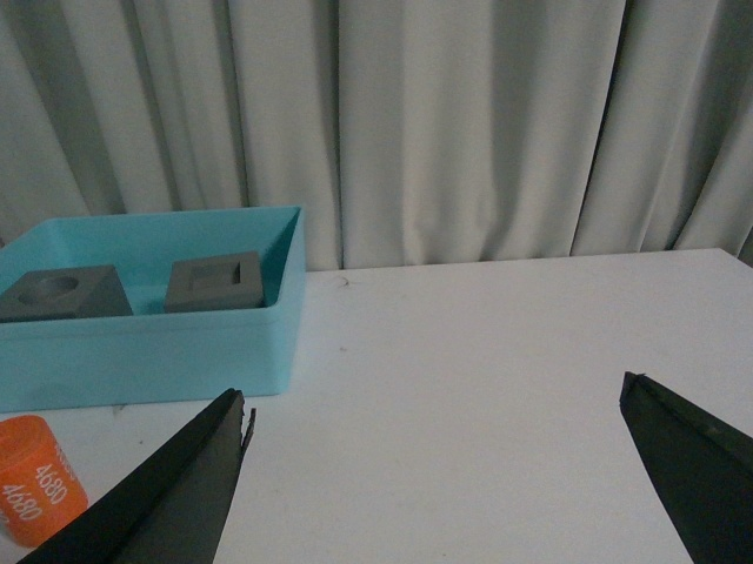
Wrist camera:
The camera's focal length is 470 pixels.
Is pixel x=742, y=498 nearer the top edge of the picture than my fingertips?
no

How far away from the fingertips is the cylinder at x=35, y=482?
roughly 12.5 inches

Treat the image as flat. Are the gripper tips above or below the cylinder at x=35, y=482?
above

